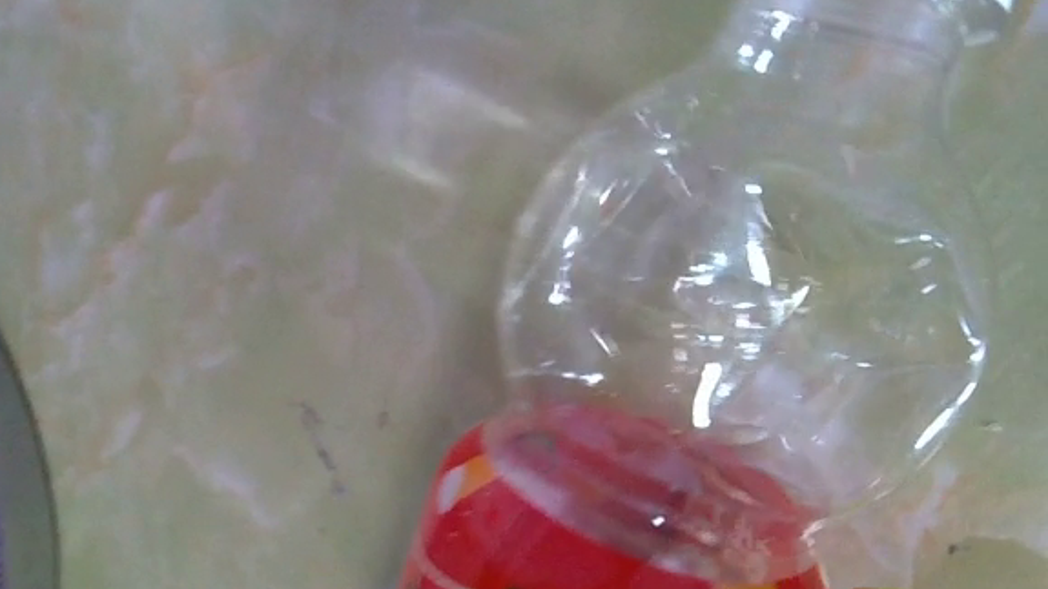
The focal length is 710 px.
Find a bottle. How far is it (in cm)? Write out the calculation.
Location: (742, 312)
Edges: (505, 289), (944, 435)
Size in the image = √((944 - 505)² + (435 - 289)²) = 463 px
True size ≈ 8.1 cm
Depth = focal length · true size / size in the image = 710 · 8.1 / 463 = 12.4 cm
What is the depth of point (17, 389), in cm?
24.6
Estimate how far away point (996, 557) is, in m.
0.11
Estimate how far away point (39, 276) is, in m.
0.23
